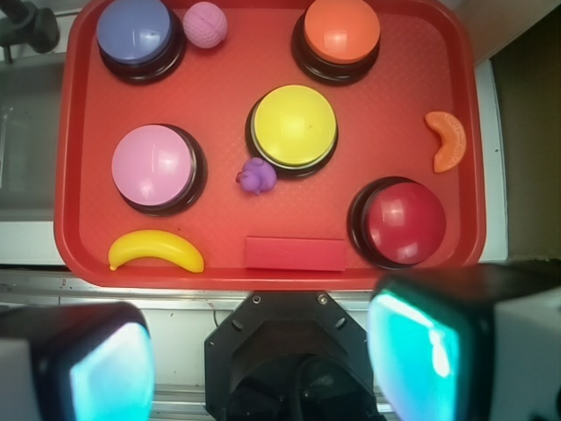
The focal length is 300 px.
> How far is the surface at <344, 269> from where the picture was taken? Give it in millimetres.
273 millimetres
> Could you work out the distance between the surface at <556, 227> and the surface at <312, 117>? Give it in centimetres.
24.5 centimetres
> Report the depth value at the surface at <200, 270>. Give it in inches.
10.5 inches
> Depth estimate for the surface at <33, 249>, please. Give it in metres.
0.270 metres
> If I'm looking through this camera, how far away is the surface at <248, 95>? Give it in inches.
11.4 inches
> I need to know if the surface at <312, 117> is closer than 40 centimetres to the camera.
Yes
